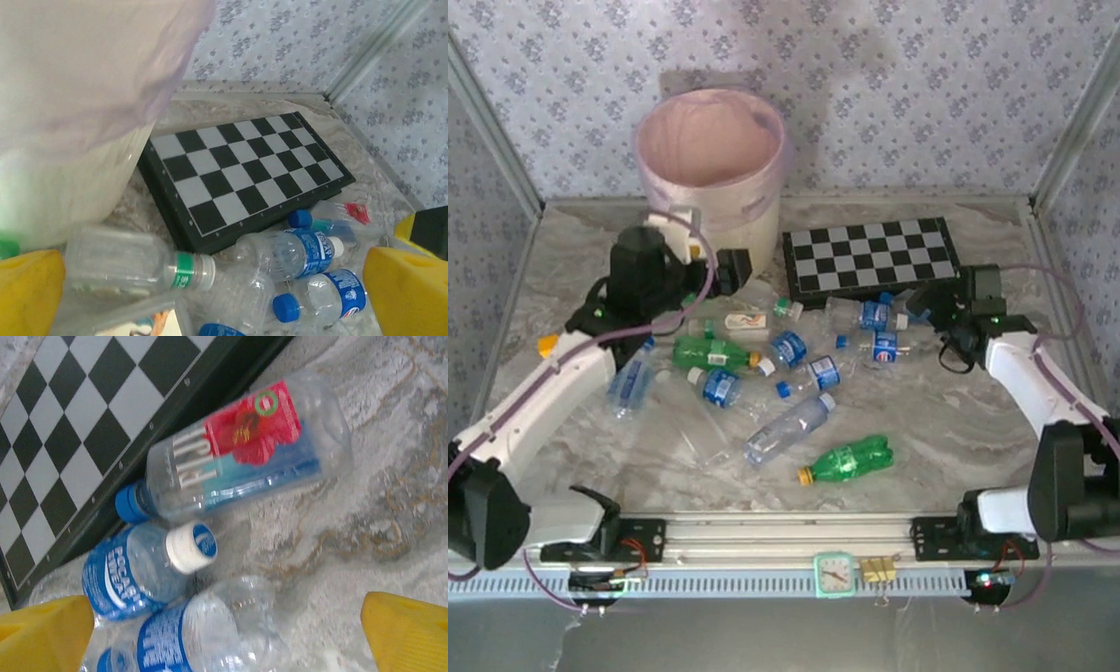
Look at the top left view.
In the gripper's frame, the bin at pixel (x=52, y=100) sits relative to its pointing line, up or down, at 0.031 m up.
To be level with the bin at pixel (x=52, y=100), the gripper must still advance 0.078 m.
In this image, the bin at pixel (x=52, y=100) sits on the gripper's left.
